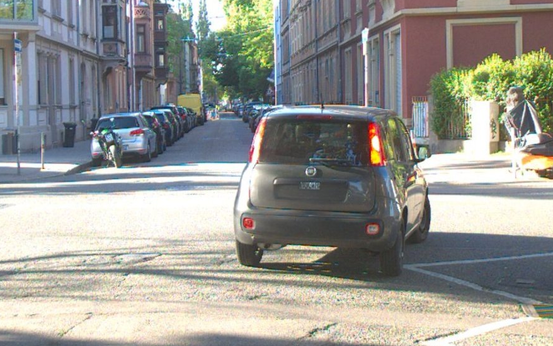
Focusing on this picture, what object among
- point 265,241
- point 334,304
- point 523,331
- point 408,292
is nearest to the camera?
point 523,331

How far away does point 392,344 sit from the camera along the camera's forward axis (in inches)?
263

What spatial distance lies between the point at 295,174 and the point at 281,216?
385mm

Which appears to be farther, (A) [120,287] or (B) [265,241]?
(B) [265,241]

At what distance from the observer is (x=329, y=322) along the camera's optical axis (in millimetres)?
7276

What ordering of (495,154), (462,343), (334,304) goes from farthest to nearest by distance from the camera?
(495,154)
(334,304)
(462,343)

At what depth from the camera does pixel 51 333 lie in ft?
22.9

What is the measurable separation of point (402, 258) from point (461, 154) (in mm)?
17200

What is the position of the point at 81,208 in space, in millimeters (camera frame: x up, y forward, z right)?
(-503, 15353, -2947)

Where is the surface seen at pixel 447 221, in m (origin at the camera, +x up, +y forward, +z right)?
(-0.60, 13.32, 2.23)

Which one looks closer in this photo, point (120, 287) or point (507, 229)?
point (120, 287)

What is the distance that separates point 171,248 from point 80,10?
36838 millimetres

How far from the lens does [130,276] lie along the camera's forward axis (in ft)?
30.9

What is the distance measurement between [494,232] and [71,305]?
6147 mm

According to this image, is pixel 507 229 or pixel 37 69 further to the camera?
pixel 37 69

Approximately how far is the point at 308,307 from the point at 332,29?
44.2 meters

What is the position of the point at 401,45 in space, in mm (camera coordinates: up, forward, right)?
(3704, 30940, 3813)

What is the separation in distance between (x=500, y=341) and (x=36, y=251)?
19.3 ft

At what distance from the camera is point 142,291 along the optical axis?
852 centimetres

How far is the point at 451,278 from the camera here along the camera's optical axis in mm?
9464

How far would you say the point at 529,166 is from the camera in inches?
802

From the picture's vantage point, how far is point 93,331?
696 cm

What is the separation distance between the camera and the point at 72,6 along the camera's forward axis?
44138mm
